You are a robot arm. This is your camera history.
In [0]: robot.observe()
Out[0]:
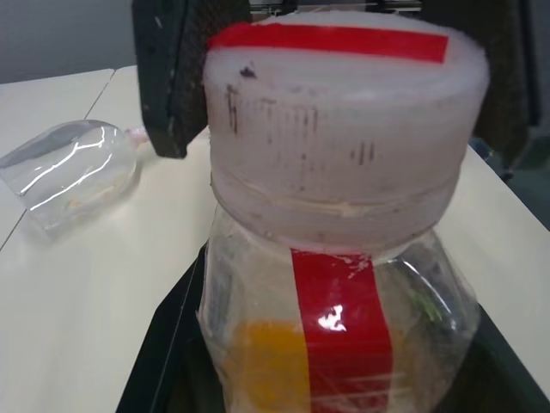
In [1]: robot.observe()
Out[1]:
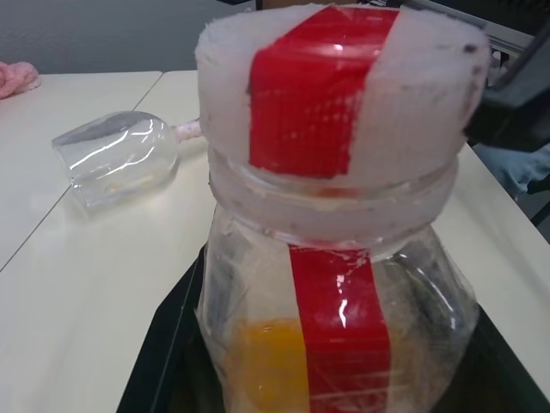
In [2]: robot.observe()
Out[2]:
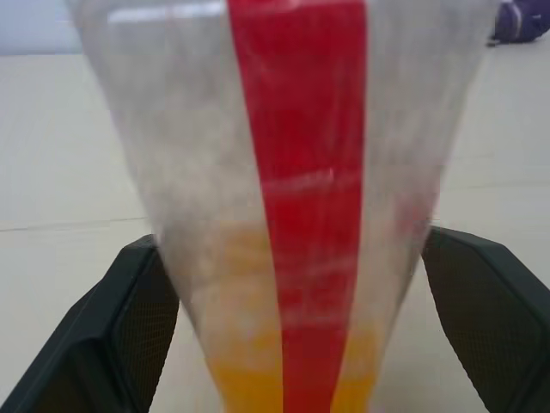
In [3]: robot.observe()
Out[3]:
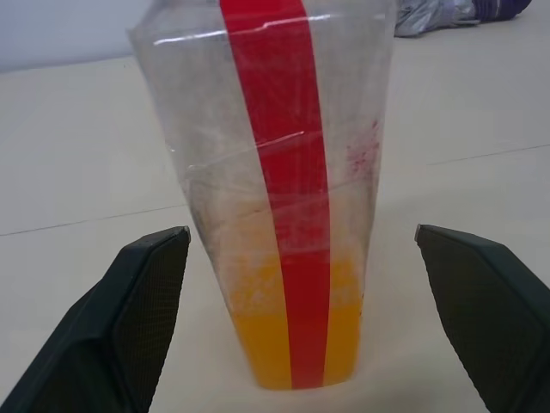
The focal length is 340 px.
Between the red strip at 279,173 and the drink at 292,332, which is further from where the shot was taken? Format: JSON {"value": "drink"}
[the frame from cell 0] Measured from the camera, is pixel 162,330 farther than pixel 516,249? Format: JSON {"value": false}
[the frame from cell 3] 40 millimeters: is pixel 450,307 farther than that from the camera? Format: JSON {"value": true}
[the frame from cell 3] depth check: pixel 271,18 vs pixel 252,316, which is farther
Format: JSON {"value": "pixel 252,316"}
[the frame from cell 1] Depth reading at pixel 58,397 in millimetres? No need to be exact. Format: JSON {"value_mm": 173}
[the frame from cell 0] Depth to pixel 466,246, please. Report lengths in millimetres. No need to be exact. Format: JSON {"value_mm": 221}
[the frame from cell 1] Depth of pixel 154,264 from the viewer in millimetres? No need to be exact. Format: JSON {"value_mm": 241}
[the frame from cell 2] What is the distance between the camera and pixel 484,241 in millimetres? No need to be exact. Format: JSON {"value_mm": 77}
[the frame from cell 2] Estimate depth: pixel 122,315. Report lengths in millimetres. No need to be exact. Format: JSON {"value_mm": 61}
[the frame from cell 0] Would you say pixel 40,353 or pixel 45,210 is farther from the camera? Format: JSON {"value": "pixel 45,210"}
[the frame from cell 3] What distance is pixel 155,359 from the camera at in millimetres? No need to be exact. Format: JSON {"value_mm": 72}
